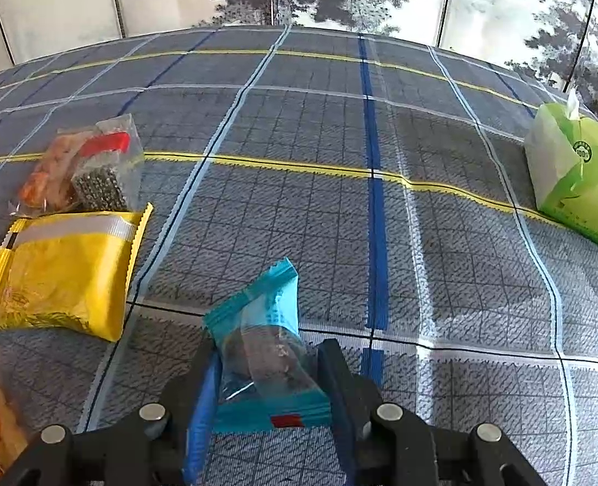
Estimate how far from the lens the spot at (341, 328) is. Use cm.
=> ~13.4 centimetres.
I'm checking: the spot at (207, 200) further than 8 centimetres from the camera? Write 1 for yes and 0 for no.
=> 1
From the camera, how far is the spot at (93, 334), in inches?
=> ~4.5 inches.
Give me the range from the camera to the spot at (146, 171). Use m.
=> ~0.197 metres.
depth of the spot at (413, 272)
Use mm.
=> ~153 millimetres.
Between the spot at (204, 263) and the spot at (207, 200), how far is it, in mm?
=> ~43 millimetres.
